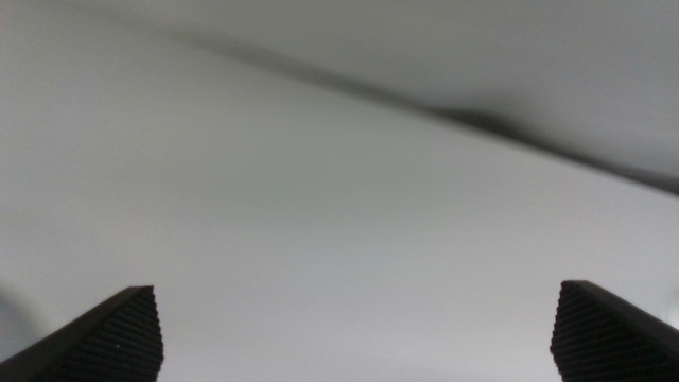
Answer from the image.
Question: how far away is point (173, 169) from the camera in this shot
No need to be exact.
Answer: around 37 centimetres

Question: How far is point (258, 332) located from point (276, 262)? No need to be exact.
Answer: around 5 centimetres

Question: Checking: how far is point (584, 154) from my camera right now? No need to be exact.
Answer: around 43 centimetres

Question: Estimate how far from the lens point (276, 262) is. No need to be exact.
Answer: around 34 centimetres

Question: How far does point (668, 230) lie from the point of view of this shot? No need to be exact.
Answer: around 42 centimetres

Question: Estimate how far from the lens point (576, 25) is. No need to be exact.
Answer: around 27 centimetres

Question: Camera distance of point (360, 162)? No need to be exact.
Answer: around 38 centimetres

